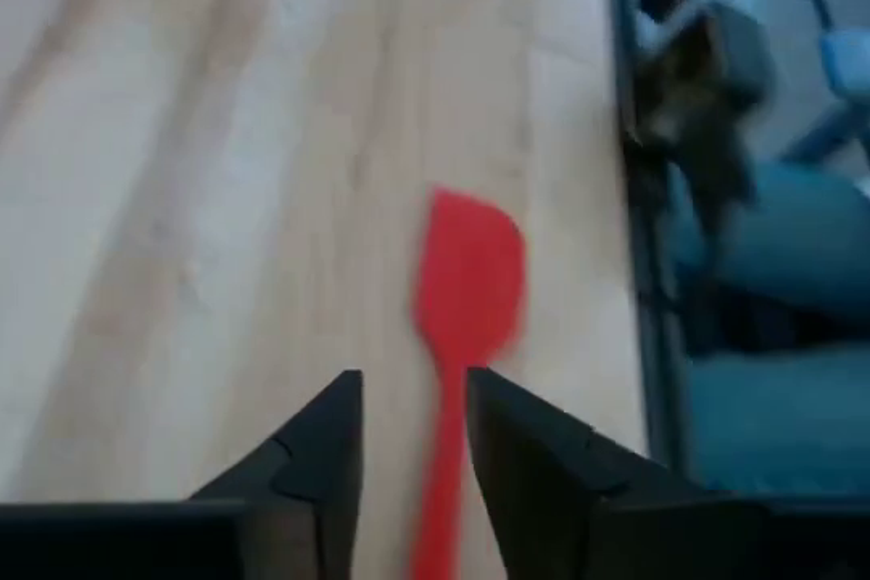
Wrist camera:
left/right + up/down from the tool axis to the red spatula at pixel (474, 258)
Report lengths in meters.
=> right: 0.030 m, then up: 0.004 m
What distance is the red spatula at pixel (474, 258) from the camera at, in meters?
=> about 0.187 m
